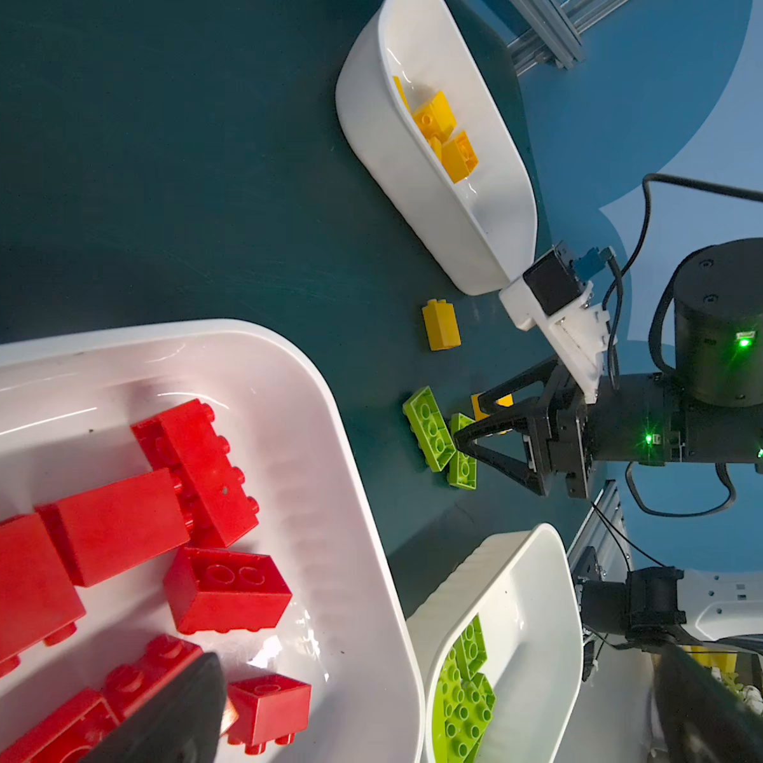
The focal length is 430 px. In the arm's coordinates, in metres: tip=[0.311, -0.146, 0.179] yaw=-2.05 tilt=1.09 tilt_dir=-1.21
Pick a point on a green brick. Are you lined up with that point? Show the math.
Green brick: pixel (421, 409)
Going straight down, the gripper lands at: (145, 600)
Offset right in the image ~ 0.181 m
Offset up in the image ~ 0.119 m
Image right, in the arm's axes = (cos(yaw), sin(yaw)) = (cos(-2.05), sin(-2.05)) = (-0.461, -0.887)
Image up, in the arm's axes = (-sin(yaw), cos(yaw)) = (0.887, -0.461)
Move = offset right * image right + offset up * image up = 0.181 * (-0.461, -0.887) + 0.119 * (0.887, -0.461) = (0.022, -0.215) m
New position = tip + move = (0.311, -0.146) + (0.022, -0.215) = (0.333, -0.361) m
Length of the move = sqrt(0.022**2 + (-0.215)**2) = 0.216 m
Lined up (within 0.02 m)? 0.216 >= 0.02, so no
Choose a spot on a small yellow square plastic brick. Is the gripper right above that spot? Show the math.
Small yellow square plastic brick: pixel (438, 311)
Going straight down, the gripper lands at: (145, 600)
Offset right in the image ~ 0.198 m
Offset up in the image ~ 0.208 m
Image right, in the arm's axes = (cos(yaw), sin(yaw)) = (cos(-2.05), sin(-2.05)) = (-0.461, -0.887)
Image up, in the arm's axes = (-sin(yaw), cos(yaw)) = (0.887, -0.461)
Move = offset right * image right + offset up * image up = 0.198 * (-0.461, -0.887) + 0.208 * (0.887, -0.461) = (0.093, -0.272) m
New position = tip + move = (0.311, -0.146) + (0.093, -0.272) = (0.404, -0.418) m
Length of the move = sqrt(0.093**2 + (-0.272)**2) = 0.287 m
Lined up (within 0.02 m)? 0.287 >= 0.02, so no
